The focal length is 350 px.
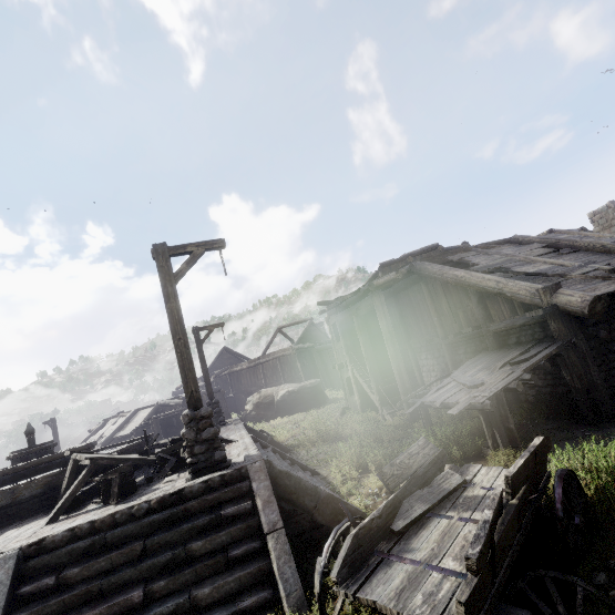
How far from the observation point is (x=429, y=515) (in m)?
4.60

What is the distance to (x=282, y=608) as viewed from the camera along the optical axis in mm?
4630

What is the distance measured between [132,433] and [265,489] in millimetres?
23447

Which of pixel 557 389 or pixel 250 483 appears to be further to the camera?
pixel 557 389

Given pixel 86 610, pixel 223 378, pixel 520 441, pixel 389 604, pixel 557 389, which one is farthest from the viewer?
pixel 223 378

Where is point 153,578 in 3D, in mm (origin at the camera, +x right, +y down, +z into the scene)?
(-2178, 3863, 5082)

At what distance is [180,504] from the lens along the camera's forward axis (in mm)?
5856

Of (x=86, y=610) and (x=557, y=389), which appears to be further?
(x=557, y=389)

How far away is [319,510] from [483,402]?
4036mm

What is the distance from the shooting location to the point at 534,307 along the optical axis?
9326mm

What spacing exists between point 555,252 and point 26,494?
16984 millimetres

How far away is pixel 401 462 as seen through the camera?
5.41 metres

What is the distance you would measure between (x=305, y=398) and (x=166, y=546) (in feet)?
70.2

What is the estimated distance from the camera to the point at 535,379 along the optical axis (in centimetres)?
757

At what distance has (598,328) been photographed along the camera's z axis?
874 cm

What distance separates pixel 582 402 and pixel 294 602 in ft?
24.6

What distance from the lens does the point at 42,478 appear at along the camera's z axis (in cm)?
815

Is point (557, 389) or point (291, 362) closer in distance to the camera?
point (557, 389)

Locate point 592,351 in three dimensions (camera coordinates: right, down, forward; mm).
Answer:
(6919, 1094, 8477)

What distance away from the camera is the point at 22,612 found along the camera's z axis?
470 centimetres

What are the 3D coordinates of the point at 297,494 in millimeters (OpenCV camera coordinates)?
(-168, 3340, 6309)

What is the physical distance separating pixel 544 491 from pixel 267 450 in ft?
21.5

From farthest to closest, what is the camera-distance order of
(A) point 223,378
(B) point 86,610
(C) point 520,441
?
(A) point 223,378, (C) point 520,441, (B) point 86,610
